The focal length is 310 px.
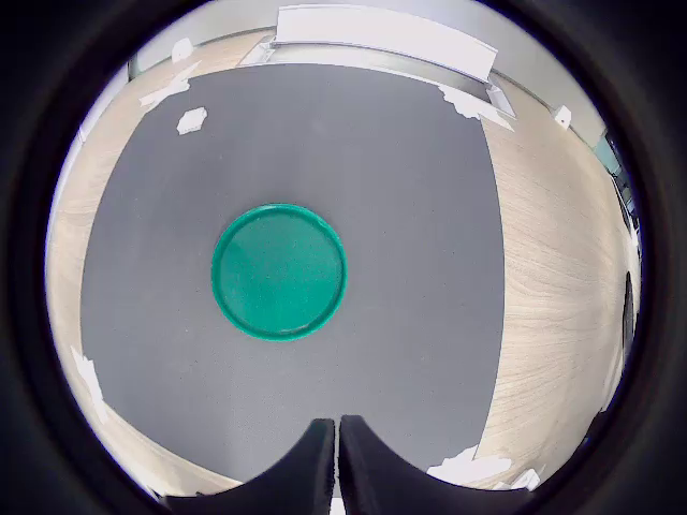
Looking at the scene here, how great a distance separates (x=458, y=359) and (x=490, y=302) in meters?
0.048

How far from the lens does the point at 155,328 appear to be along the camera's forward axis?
167 mm

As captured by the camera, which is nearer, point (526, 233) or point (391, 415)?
point (391, 415)

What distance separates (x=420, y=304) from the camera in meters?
0.190

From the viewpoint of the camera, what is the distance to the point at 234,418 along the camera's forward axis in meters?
0.159

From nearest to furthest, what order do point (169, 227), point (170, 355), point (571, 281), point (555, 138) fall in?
point (170, 355) < point (169, 227) < point (571, 281) < point (555, 138)

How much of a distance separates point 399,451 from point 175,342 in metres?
0.170

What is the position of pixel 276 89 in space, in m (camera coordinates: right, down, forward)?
(-0.067, -0.169, 0.231)

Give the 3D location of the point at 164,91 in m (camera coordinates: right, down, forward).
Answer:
(-0.244, -0.235, 0.231)

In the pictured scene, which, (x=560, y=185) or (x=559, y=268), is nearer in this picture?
(x=559, y=268)

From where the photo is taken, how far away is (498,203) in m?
0.218

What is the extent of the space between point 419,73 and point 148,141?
0.322 metres

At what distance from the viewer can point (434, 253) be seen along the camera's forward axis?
0.200 m

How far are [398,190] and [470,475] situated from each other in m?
0.248

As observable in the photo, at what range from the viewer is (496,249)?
206 mm

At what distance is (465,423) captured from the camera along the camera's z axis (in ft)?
0.558

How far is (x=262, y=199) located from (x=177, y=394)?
15.6cm

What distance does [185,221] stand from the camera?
189 millimetres

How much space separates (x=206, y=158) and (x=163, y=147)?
6.6 cm

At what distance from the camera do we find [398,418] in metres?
0.169

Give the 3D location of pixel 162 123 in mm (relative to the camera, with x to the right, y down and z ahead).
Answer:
(-198, -153, 214)

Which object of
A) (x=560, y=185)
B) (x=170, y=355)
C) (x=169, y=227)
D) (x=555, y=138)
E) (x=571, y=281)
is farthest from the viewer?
(x=555, y=138)
